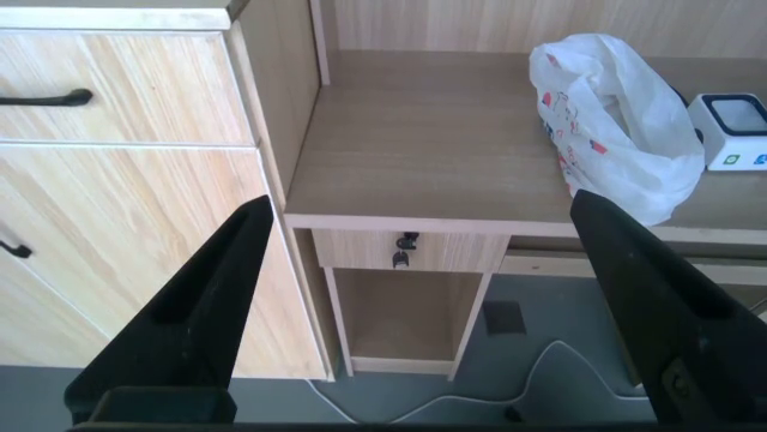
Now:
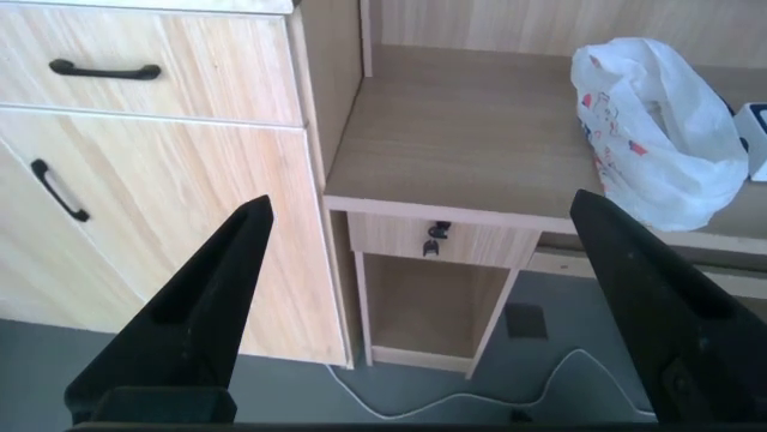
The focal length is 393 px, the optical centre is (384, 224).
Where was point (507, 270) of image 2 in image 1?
[480, 275]
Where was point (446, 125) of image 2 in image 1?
[408, 131]
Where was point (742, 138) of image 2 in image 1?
[697, 129]
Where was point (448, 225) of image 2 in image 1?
[416, 235]
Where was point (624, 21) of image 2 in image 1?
[578, 16]
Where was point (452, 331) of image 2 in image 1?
[431, 335]
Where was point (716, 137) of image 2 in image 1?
[672, 129]
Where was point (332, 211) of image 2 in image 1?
[296, 229]
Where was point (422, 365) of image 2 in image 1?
[404, 371]
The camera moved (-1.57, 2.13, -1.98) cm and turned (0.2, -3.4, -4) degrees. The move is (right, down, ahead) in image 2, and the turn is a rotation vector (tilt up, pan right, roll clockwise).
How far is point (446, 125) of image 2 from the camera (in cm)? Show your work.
Same point in image 1: (408, 131)
Lens distortion: small
With the camera's turn undone = (408, 131) rotated by (-0.2, 3.4, 4) degrees = (438, 135)
Disparity in y = 135 − 125 = 10 px
Pixels from centre = 135 − 224 = -89 px
Depth = (focal length × move down − pixels from centre × move ahead) ÷ disparity = (393 × 2.13 − (-89) × (-1.98)) ÷ 10 = (837.09 − 176.22) ÷ 10 = 660.87 ÷ 10 = 66.1 cm
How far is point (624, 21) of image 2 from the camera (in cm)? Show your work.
Same point in image 1: (578, 16)
Lens distortion: small
With the camera's turn undone = (578, 16) rotated by (-0.2, 3.4, 4) degrees = (622, 26)
Disparity in y = 26 − 21 = 5 px, too small to triangulate
Depth ≈ 74.4 cm
